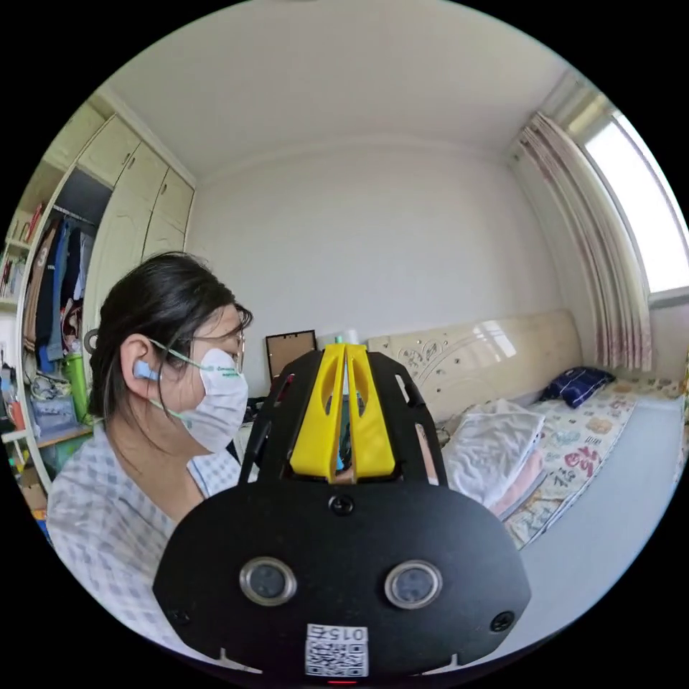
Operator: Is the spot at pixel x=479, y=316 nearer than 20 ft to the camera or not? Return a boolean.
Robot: true
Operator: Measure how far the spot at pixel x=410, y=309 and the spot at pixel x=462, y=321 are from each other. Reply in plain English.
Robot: Straight line: 2.2 ft.
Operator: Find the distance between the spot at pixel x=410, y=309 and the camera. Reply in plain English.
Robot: 7.2 ft.
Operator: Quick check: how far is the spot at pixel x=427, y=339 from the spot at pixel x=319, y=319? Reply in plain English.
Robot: ~4.1 ft
